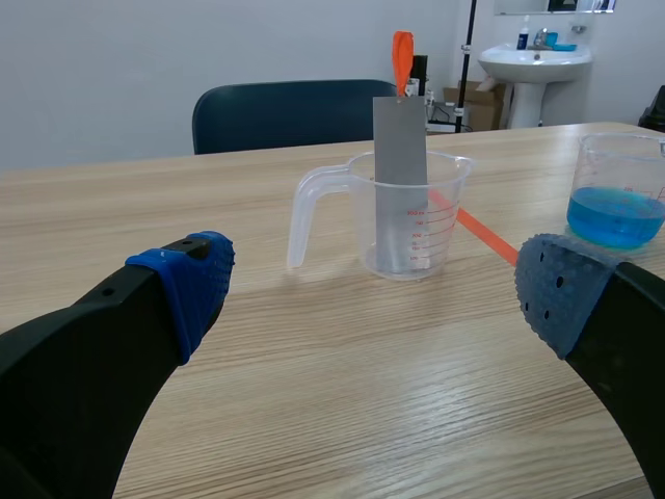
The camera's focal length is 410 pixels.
pixel (435, 22) range from camera: 210.1 cm.
pixel (637, 365) range from camera: 8.0 cm.
pixel (379, 322) range from camera: 28.8 cm.
pixel (483, 86) range from camera: 256.6 cm.
